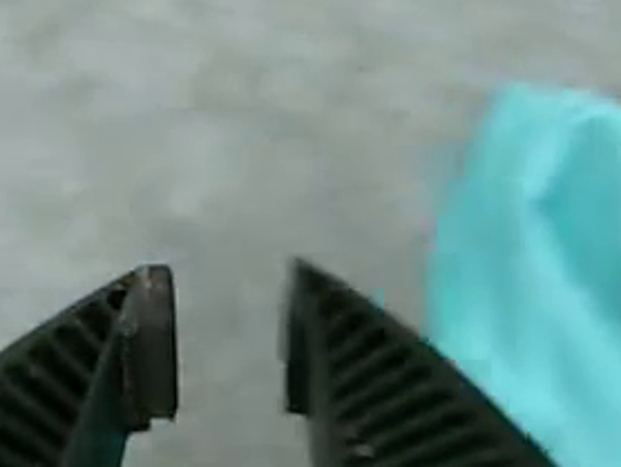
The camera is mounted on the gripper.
Tell me which of the point at column 255, row 349 and the point at column 467, row 124 sits nearer to the lens.
The point at column 255, row 349
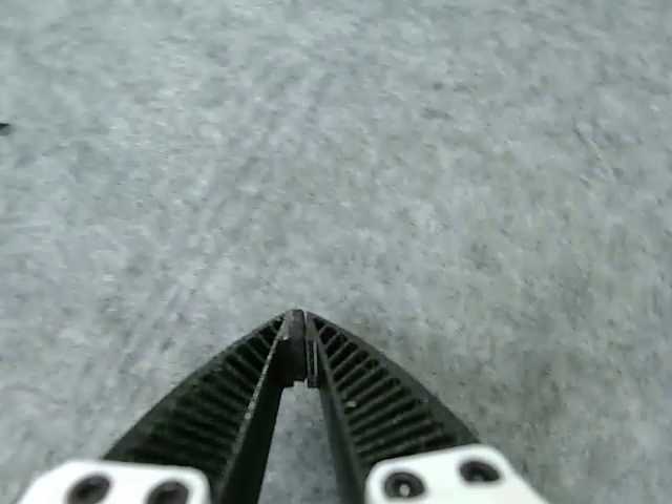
Tell me which of the point at column 125, row 171 and the point at column 383, row 397 sits nearer to the lens.
The point at column 383, row 397
